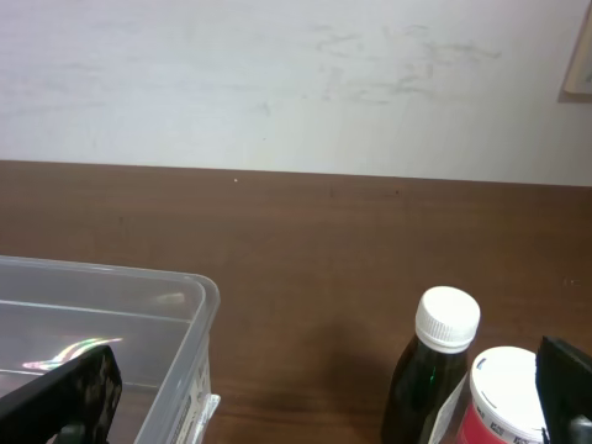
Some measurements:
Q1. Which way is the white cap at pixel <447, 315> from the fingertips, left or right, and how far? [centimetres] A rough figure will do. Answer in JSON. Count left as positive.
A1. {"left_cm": -7}

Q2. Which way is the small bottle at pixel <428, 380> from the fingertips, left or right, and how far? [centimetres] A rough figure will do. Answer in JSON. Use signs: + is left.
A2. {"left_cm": -6}

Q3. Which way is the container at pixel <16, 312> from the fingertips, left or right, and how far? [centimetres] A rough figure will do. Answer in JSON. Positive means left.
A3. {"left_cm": 19}

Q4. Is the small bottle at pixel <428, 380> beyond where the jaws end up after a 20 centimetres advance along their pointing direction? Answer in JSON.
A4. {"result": false}

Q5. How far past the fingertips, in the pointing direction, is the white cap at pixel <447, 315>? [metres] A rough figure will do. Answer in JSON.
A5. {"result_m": 0.09}

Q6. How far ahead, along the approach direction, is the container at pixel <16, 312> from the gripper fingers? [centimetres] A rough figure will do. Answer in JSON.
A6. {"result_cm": 13}

